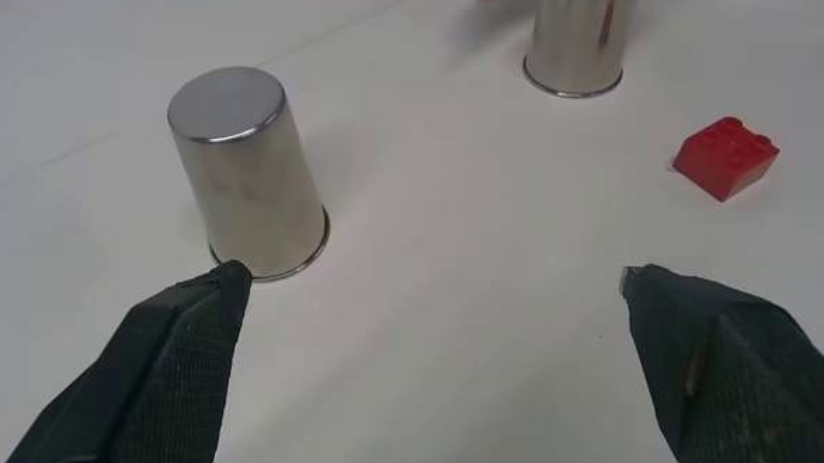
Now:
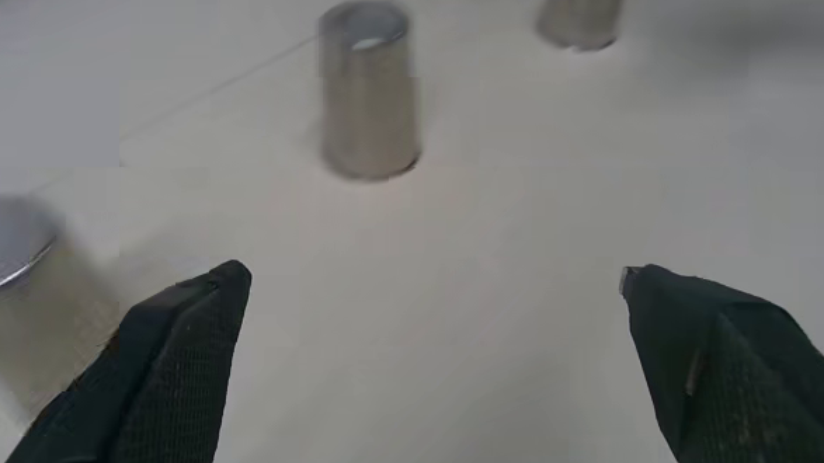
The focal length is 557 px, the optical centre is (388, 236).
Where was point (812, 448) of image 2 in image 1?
on the gripper
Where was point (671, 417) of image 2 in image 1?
on the gripper
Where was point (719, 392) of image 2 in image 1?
on the gripper
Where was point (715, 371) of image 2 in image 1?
on the gripper
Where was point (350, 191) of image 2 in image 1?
[537, 97]
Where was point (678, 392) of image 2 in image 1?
on the gripper
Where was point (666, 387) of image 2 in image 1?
on the gripper
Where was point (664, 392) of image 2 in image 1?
on the gripper
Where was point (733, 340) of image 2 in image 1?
on the gripper
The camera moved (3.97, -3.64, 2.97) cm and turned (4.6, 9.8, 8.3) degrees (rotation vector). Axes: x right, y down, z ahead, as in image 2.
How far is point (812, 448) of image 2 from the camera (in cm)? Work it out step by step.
Match in image 1: it moves with the camera, so can't triangulate
Estimated depth ≈ 5.8 cm
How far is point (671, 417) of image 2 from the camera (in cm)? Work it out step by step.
Match in image 1: it moves with the camera, so can't triangulate
Estimated depth ≈ 8.3 cm
